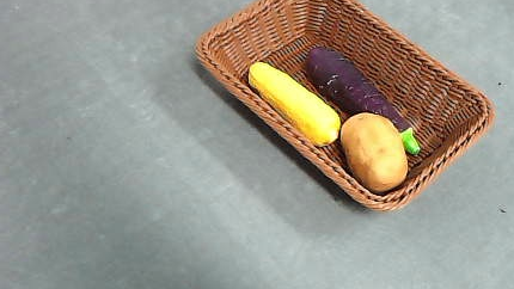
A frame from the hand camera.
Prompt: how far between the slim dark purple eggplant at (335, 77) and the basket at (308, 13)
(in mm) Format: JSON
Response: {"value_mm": 103}

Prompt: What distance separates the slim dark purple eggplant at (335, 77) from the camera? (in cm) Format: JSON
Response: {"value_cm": 62.8}

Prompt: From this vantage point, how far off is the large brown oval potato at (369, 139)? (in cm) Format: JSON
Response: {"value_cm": 55.8}

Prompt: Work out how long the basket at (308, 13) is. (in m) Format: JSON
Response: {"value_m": 0.288}

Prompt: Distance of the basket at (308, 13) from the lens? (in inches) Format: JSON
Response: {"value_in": 26.3}

